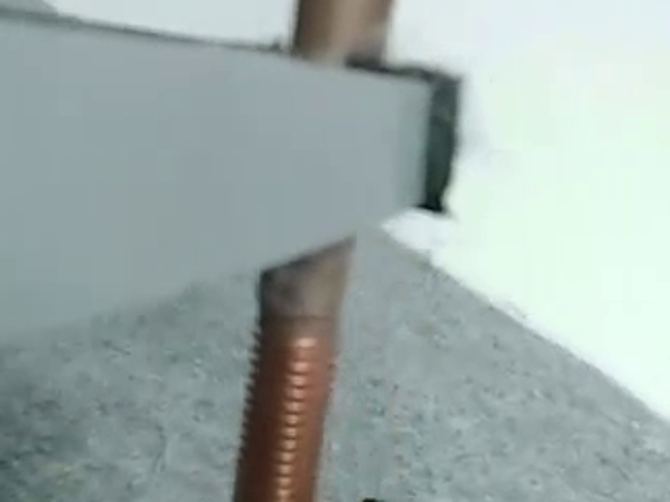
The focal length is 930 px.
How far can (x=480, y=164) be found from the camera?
0.495 metres

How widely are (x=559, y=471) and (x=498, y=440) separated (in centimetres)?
2.8

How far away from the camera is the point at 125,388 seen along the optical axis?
34.0 centimetres

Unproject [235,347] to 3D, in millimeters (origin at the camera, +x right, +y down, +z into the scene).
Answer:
(-41, 40, 386)

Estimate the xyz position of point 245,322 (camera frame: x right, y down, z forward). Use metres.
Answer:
(-0.039, 0.031, 0.405)

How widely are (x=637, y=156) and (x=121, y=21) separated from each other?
1.099 ft

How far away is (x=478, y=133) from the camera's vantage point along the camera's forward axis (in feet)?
1.615

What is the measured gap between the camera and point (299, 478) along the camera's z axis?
0.112 meters

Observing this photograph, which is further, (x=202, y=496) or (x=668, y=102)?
(x=668, y=102)

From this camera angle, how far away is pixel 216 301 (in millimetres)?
412

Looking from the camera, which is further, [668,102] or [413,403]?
[668,102]

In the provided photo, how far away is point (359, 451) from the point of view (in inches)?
13.99

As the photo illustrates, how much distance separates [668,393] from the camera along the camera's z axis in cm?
46.0

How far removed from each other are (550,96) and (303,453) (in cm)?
38.6

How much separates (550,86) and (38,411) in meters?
0.289

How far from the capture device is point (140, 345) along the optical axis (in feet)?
1.200

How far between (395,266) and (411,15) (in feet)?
0.425

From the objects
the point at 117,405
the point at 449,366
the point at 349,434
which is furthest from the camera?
the point at 449,366

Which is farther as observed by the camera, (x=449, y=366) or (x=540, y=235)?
(x=540, y=235)

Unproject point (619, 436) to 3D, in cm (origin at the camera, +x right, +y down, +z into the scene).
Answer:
(13.3, 8.7, 42.9)

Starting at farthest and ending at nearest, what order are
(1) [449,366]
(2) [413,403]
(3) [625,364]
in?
(3) [625,364], (1) [449,366], (2) [413,403]

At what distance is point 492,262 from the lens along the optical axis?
1.643 ft

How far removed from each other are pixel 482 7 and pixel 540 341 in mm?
170
